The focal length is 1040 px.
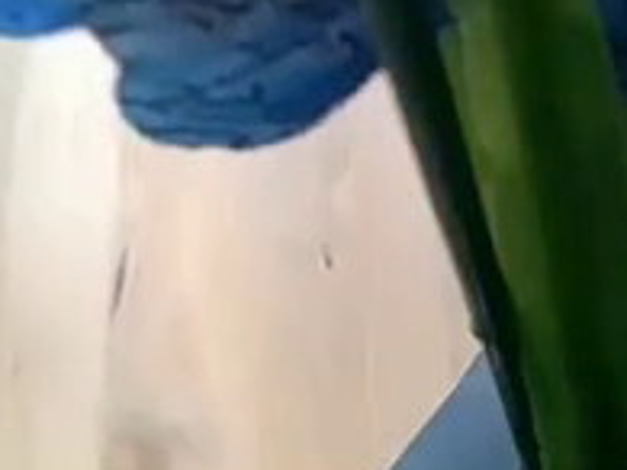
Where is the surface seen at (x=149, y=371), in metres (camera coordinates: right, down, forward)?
(-0.063, 0.054, 0.420)

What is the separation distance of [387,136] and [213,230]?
0.312 feet

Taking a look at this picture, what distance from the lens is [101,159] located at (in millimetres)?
470

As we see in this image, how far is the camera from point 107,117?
48.1 centimetres

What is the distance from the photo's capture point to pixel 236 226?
458 mm

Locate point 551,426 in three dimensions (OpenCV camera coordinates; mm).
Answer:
(18, 14, 76)

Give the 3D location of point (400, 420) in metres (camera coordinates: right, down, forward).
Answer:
(0.036, 0.074, 0.417)

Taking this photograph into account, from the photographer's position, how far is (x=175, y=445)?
405 mm

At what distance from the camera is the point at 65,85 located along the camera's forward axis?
49.0 centimetres

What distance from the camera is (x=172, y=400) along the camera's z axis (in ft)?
1.358

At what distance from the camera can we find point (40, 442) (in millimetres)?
401

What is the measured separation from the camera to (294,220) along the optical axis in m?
0.462

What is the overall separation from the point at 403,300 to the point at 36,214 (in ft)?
0.522

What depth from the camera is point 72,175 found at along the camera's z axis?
465mm
